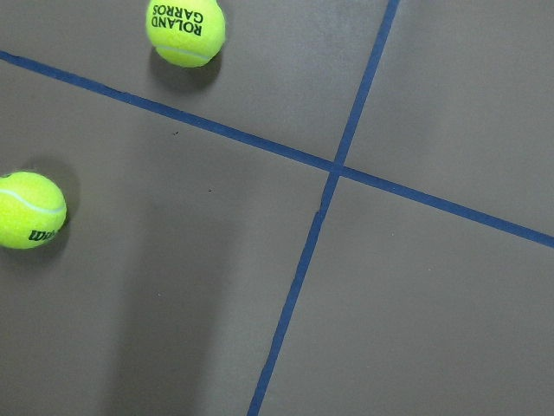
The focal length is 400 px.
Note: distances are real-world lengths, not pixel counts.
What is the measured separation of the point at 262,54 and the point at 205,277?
225 millimetres

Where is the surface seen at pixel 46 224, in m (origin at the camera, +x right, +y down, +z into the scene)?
(-0.199, 0.016, 0.343)

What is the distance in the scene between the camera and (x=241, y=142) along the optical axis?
15.35 inches

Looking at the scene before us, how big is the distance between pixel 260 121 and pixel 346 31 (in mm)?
122

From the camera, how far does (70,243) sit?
0.388 m

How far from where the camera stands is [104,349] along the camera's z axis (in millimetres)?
387

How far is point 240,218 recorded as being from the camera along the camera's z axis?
0.389 metres

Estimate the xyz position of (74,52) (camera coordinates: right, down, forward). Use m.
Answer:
(-0.199, -0.150, 0.390)

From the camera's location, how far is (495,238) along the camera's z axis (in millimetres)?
391

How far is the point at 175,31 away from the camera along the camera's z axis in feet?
1.086

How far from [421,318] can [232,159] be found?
0.789 feet

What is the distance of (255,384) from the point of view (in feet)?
1.272

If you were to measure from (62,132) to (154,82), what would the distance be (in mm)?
101

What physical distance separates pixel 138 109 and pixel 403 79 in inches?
10.24

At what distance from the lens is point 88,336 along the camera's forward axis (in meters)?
0.387

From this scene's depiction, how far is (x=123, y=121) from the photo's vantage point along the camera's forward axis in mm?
389

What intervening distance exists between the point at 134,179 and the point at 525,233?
0.385 meters

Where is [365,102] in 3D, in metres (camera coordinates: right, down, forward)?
(0.086, -0.102, 0.391)
